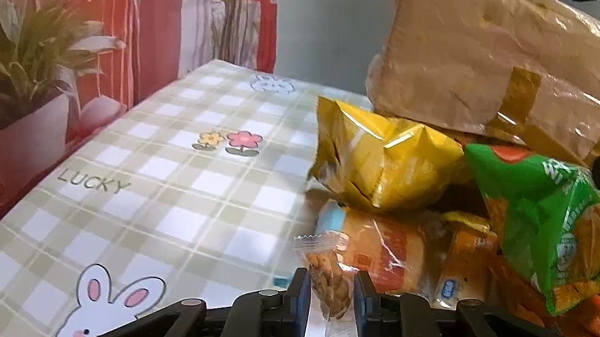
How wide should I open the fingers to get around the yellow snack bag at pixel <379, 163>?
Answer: Around 7.3 centimetres
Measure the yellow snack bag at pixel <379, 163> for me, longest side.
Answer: Around 11.2 centimetres
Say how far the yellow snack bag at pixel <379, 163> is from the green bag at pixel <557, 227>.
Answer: Around 12.9 centimetres
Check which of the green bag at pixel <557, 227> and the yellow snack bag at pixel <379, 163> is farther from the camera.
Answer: The yellow snack bag
